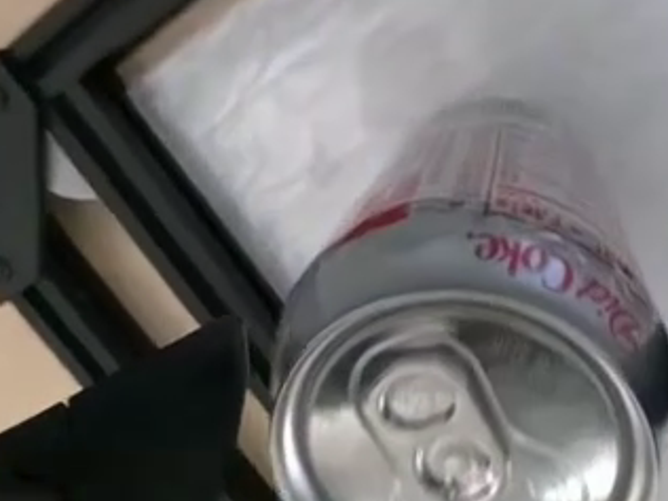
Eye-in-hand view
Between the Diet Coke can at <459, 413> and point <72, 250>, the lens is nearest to the Diet Coke can at <459, 413>.
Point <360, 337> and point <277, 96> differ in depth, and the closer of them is point <360, 337>.
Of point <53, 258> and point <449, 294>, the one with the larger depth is point <53, 258>.
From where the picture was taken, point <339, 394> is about 9.5 centimeters away.
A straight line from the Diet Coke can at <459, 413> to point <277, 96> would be 14.7 centimeters long.
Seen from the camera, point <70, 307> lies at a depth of 24.7 centimeters.
